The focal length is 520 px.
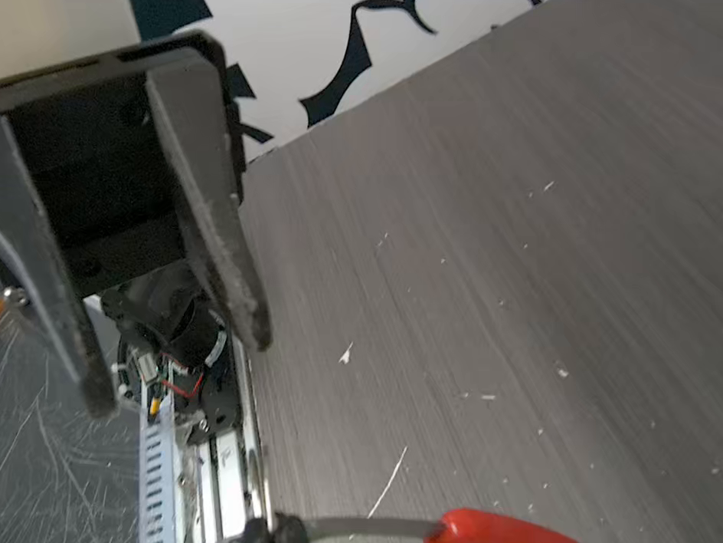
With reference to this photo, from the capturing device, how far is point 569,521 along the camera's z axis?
38.1 cm

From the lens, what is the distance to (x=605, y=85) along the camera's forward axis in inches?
22.44

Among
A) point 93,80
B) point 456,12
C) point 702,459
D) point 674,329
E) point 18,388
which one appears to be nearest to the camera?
point 93,80

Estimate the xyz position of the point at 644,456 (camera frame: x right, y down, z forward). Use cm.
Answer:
(18.4, 11.5, 39.0)

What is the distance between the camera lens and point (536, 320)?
1.510 ft

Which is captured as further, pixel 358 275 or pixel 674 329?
pixel 358 275

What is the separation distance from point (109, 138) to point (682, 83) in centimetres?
56.2

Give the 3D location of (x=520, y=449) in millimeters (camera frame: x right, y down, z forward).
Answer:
(111, 122, 412)

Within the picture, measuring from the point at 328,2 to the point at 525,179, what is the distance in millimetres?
331

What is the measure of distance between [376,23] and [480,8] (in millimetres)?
147

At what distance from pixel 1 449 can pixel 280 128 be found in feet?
1.77

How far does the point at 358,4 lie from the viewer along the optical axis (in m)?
0.66

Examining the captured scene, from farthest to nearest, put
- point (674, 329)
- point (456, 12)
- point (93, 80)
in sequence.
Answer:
point (456, 12) → point (674, 329) → point (93, 80)

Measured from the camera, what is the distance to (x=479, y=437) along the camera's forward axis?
1.391 ft

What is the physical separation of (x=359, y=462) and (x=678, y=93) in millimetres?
437

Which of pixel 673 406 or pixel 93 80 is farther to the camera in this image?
pixel 673 406

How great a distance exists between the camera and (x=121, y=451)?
0.50 metres

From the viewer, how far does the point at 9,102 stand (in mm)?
125

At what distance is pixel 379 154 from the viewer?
0.62m

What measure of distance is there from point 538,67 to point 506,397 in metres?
0.37

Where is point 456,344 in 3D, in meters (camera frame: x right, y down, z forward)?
(0.076, 0.059, 0.469)

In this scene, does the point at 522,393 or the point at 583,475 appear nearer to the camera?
the point at 583,475

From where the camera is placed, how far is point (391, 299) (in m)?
0.51
